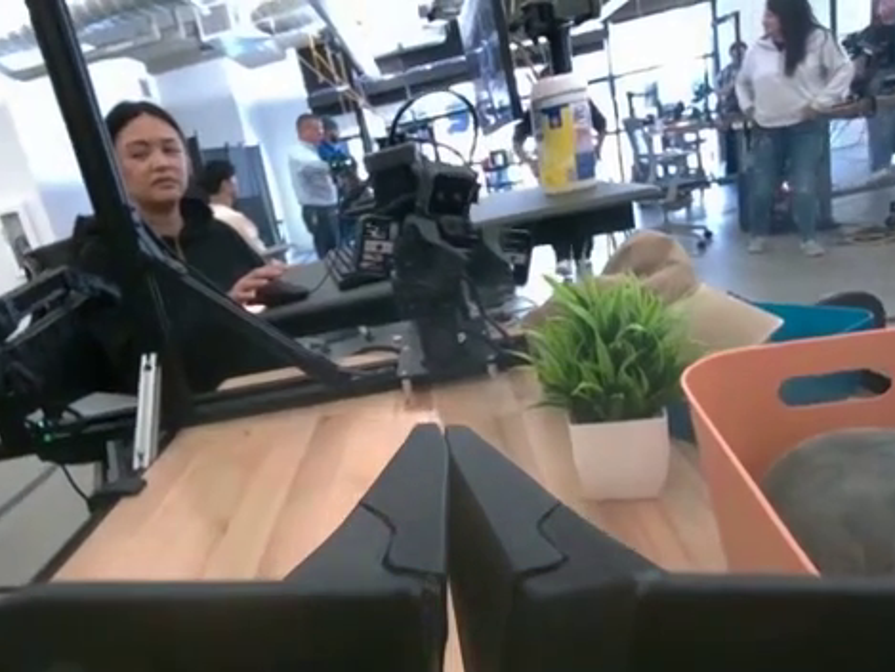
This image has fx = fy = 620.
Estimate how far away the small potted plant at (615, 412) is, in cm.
45.9
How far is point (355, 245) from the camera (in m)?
0.588
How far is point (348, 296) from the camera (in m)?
1.119
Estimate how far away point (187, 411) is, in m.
0.835
